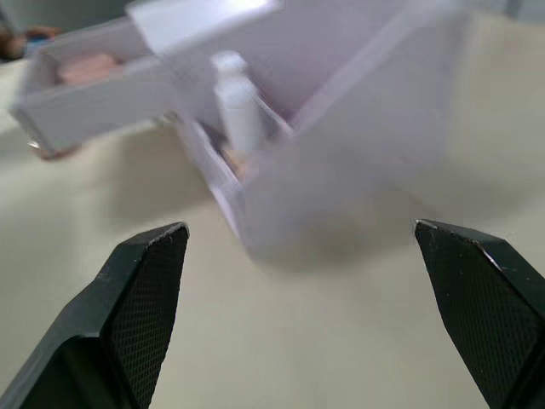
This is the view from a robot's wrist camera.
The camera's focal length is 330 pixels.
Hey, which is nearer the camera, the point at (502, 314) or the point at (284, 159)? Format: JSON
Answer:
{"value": "point at (502, 314)"}
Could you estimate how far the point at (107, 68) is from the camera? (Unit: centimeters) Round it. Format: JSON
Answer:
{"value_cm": 34}
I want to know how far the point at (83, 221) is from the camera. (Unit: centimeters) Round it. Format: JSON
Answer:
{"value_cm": 31}
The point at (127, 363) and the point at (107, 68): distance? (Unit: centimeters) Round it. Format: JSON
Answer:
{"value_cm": 35}
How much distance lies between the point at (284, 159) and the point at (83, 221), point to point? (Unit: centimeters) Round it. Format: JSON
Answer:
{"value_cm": 21}
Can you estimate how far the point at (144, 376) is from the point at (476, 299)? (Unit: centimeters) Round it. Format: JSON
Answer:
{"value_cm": 7}
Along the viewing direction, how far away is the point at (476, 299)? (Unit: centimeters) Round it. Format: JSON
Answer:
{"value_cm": 7}
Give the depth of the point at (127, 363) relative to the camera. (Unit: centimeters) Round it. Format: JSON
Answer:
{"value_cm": 6}
